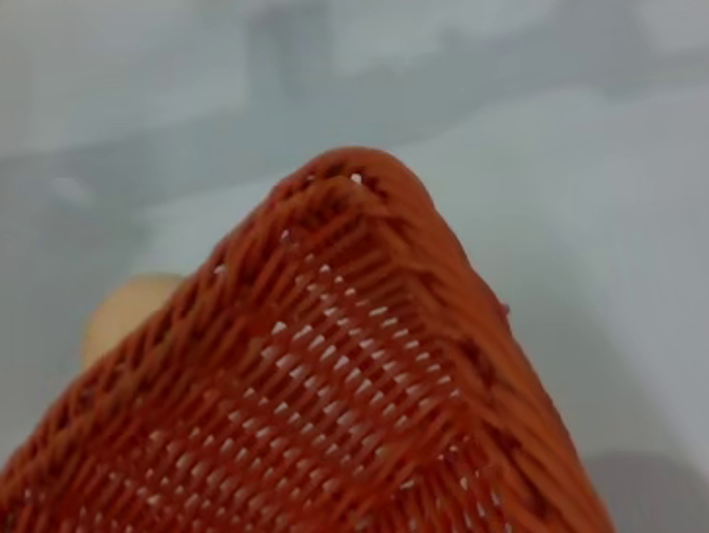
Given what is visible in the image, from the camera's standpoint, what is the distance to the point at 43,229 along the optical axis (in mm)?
550

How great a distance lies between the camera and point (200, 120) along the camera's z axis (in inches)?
22.72

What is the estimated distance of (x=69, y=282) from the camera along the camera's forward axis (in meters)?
0.519

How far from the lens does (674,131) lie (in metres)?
0.490

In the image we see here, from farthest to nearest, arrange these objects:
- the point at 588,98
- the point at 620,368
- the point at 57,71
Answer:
the point at 57,71
the point at 588,98
the point at 620,368

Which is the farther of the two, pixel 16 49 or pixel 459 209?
pixel 16 49

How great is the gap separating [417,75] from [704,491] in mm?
258

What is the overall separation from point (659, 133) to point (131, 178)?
0.792 ft

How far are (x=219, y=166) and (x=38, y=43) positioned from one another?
18.0 cm

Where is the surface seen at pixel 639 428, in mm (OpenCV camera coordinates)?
(96, 54, 396)

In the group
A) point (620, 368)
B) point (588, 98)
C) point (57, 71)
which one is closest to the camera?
point (620, 368)

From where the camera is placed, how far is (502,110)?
52.6 cm

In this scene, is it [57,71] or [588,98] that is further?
[57,71]

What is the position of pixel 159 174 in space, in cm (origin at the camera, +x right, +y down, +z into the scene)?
(-9.2, -4.3, 55.6)

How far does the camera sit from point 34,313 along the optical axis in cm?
51.2

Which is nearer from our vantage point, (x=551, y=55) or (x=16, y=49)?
(x=551, y=55)

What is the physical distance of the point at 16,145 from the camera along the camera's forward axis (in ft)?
1.975

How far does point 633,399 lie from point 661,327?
0.109 ft

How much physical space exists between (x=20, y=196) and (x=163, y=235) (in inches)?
3.55

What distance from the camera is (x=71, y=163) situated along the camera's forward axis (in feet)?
1.901

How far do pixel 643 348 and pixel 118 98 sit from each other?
1.034 feet

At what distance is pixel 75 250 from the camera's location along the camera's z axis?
1.749 feet

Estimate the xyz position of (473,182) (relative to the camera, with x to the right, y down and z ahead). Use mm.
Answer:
(50, -36, 499)
